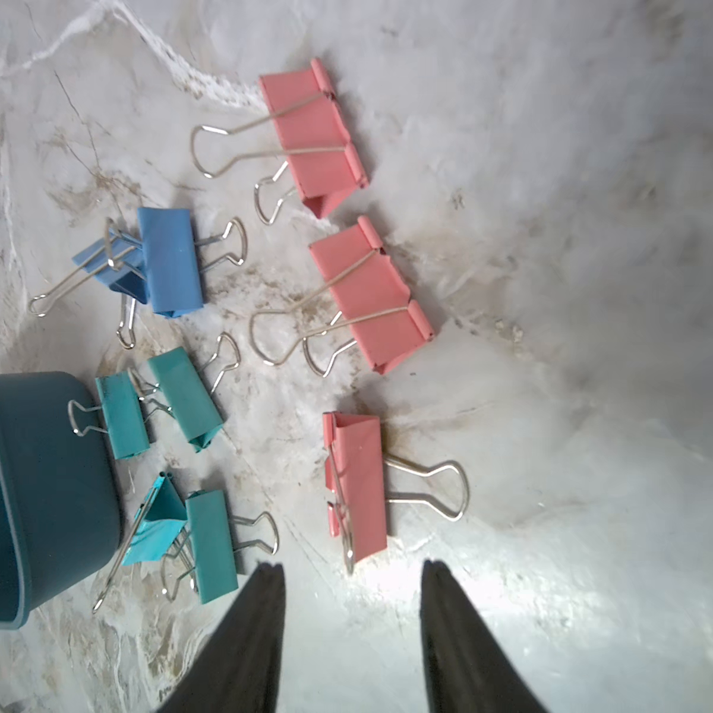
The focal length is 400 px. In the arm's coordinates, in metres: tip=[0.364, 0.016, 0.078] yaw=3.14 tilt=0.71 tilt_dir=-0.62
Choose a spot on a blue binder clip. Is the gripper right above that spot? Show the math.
Blue binder clip: at (164, 224)
Where the gripper would land: (454, 491)
Error right in the image ≈ -0.150 m
Error up in the image ≈ 0.104 m
Image right, in the arm's axes = (cos(yaw), sin(yaw)) = (cos(3.14), sin(3.14)) = (-1.000, 0.002)
Image up, in the arm's axes = (-sin(yaw), cos(yaw)) = (-0.002, -1.000)
Move = error right × image right + error up × image up = -0.150 × (-1.000, 0.002) + 0.104 × (-0.002, -1.000) = (0.150, -0.104) m
Target = tip + move = (0.364, 0.016) + (0.150, -0.104) = (0.514, -0.088) m
Distance to move = √(0.150² + (-0.104)²) = 0.183 m
Lined up (within 0.02 m)? 0.183 ≥ 0.02, so no
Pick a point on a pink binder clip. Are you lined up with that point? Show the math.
Pink binder clip: at (322, 161)
Where the gripper would land: (454, 491)
Error right in the image ≈ -0.047 m
Error up in the image ≈ 0.113 m
Image right, in the arm's axes = (cos(yaw), sin(yaw)) = (cos(3.14), sin(3.14)) = (-1.000, 0.002)
Image up, in the arm's axes = (-sin(yaw), cos(yaw)) = (-0.002, -1.000)
Move = error right × image right + error up × image up = -0.047 × (-1.000, 0.002) + 0.113 × (-0.002, -1.000) = (0.047, -0.113) m
Target = tip + move = (0.364, 0.016) + (0.047, -0.113) = (0.411, -0.097) m
Distance to move = √(0.047² + (-0.113)²) = 0.122 m
Lined up (within 0.02 m)? 0.122 ≥ 0.02, so no
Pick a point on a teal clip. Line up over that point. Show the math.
Teal clip: at (125, 432)
Where the gripper would land: (454, 491)
Error right in the image ≈ -0.210 m
Error up in the image ≈ -0.009 m (as if seen from straight overhead; perspective puts the point's pixel above the landing spot)
Image right, in the arm's axes = (cos(yaw), sin(yaw)) = (cos(3.14), sin(3.14)) = (-1.000, 0.002)
Image up, in the arm's axes = (-sin(yaw), cos(yaw)) = (-0.002, -1.000)
Move = error right × image right + error up × image up = -0.210 × (-1.000, 0.002) + (-0.009) × (-0.002, -1.000) = (0.210, 0.009) m
Target = tip + move = (0.364, 0.016) + (0.210, 0.009) = (0.574, 0.025) m
Distance to move = √(0.210² + 0.009²) = 0.210 m
Lined up before moving (within 0.02 m)? 0.210 ≥ 0.02, so no
